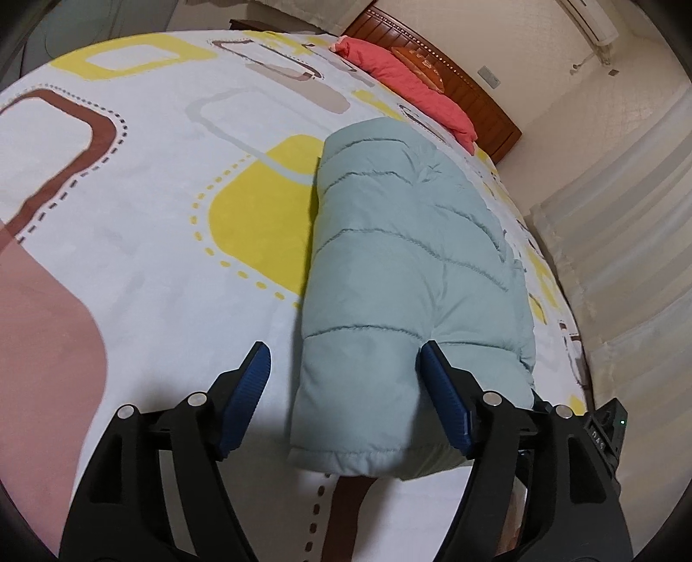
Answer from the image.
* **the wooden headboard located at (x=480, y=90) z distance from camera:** 1.261 m
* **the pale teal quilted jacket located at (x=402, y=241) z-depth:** 0.139 m
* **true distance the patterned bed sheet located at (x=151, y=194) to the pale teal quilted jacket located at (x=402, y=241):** 0.158 m
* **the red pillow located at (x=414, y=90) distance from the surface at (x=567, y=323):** 1.190 m
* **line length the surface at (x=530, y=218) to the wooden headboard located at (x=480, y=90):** 0.952 m
